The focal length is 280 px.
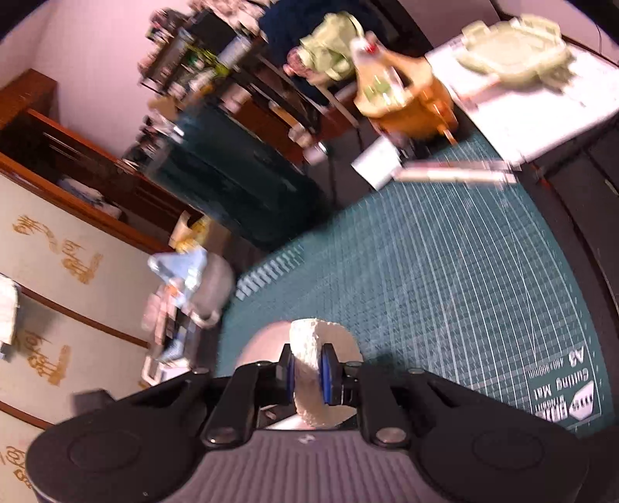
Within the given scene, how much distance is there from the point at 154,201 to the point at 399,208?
110.61 inches

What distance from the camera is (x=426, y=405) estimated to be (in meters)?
0.07

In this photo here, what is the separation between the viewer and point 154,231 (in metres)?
2.78

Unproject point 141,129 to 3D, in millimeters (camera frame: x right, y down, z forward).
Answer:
(-1350, -1266, 1821)

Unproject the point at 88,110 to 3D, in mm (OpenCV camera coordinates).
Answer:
(-1947, -1542, 1647)

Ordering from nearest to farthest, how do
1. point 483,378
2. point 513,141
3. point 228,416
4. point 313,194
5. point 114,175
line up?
1. point 228,416
2. point 483,378
3. point 513,141
4. point 313,194
5. point 114,175

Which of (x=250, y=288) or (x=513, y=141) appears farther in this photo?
(x=250, y=288)

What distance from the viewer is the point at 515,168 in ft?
0.64

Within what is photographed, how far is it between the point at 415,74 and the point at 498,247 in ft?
0.67

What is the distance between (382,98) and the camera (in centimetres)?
25.8

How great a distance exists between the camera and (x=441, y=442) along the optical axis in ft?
0.17

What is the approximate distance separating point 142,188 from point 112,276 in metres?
1.09

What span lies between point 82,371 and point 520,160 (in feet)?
6.28

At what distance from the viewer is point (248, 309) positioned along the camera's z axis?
0.42 meters

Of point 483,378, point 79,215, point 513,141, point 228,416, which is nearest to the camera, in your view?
point 228,416

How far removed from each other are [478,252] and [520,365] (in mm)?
98

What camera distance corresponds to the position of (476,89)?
9.24 inches

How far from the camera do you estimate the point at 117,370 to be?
1404mm

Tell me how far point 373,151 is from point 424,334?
0.878 feet

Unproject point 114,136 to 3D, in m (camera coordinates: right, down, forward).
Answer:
(-1.727, -1.323, 1.903)

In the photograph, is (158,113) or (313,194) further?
(158,113)

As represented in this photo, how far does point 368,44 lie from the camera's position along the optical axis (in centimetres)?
21.6

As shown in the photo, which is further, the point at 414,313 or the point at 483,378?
the point at 414,313
